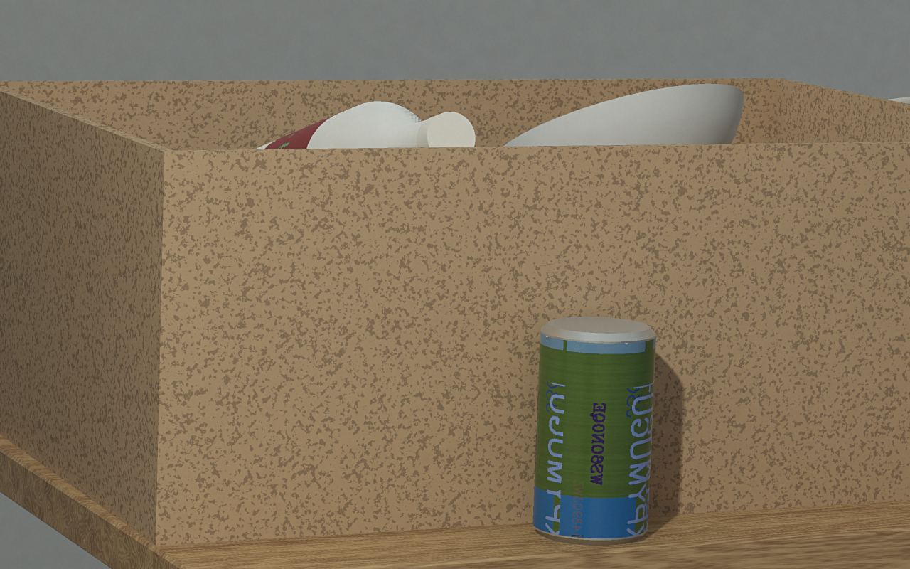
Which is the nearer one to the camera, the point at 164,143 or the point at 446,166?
the point at 446,166

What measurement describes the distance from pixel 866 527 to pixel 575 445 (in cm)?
20.0

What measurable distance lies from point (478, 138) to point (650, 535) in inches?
18.96

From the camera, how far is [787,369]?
2022mm

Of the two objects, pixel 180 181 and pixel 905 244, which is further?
pixel 905 244

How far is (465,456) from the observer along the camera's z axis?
6.386ft

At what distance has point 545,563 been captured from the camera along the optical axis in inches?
74.53

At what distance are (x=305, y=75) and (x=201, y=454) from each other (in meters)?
2.898

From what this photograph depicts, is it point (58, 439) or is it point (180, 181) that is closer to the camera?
point (180, 181)

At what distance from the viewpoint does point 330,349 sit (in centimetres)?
190.3

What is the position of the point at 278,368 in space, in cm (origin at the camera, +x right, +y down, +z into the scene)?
(-9.9, 4.7, 189.2)

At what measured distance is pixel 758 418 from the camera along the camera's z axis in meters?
2.019

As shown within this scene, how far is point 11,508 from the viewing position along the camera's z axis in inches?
194.43

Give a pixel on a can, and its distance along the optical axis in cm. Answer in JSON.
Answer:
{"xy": [593, 430], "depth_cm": 190.4}

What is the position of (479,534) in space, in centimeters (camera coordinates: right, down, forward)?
(1.4, 14.3, 193.5)

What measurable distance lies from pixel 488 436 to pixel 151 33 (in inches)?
114.65

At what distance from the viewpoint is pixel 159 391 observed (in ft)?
6.124

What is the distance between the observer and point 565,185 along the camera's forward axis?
1.945 meters
